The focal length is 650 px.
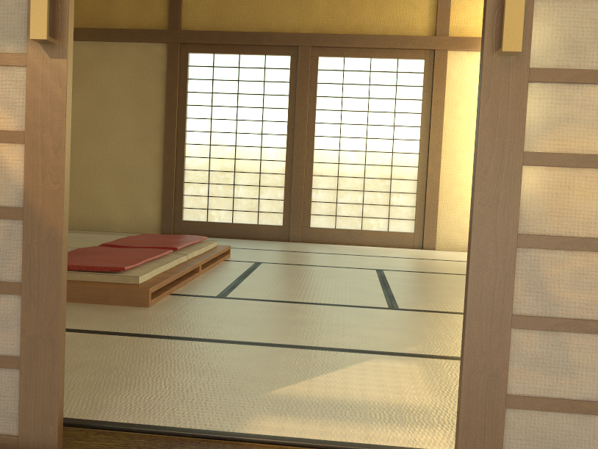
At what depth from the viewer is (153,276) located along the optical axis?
3759 mm

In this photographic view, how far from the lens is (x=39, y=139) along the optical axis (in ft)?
4.94

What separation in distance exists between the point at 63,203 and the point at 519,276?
3.46 ft

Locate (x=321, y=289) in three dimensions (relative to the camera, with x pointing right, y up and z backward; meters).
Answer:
(0.15, -0.42, -4.26)

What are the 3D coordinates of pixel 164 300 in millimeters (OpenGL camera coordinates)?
(-747, -421, -3608)

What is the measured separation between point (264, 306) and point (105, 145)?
4.78 meters

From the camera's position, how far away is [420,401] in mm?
2131

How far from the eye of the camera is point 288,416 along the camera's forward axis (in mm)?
1930

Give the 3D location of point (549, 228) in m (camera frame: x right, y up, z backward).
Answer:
(0.55, -0.01, -1.45)

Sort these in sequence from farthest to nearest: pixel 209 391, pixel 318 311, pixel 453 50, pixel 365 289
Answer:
1. pixel 453 50
2. pixel 365 289
3. pixel 318 311
4. pixel 209 391

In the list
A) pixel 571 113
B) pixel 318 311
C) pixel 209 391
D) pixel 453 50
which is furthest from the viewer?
pixel 453 50

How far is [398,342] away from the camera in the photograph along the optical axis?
9.55ft

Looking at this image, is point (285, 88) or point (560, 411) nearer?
point (560, 411)

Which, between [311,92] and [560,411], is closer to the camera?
[560,411]

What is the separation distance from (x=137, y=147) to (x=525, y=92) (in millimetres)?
6666

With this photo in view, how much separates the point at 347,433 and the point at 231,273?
2.99 m

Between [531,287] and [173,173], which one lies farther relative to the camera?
[173,173]

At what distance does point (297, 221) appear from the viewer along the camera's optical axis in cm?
748

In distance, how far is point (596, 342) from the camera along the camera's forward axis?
145 centimetres

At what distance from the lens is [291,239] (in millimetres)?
7494

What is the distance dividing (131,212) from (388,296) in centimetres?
440

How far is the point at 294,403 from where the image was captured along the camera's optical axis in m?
2.05

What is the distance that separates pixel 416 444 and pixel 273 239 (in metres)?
5.83
